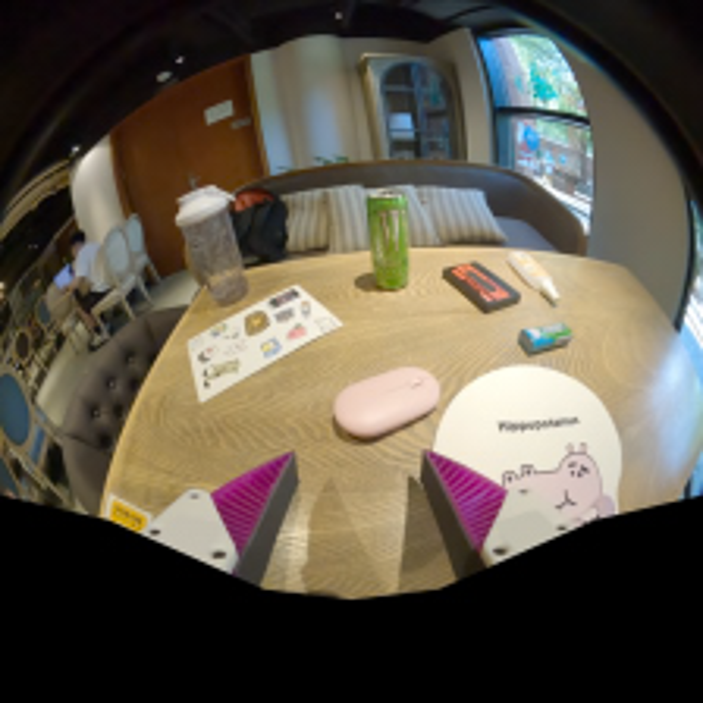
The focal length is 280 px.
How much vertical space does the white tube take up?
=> 20 millimetres.
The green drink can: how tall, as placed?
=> 142 millimetres.
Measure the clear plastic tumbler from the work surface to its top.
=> 198 millimetres.
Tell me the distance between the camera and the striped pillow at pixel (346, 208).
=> 1078 millimetres.
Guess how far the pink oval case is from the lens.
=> 242 millimetres.
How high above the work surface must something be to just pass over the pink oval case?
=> 25 millimetres.
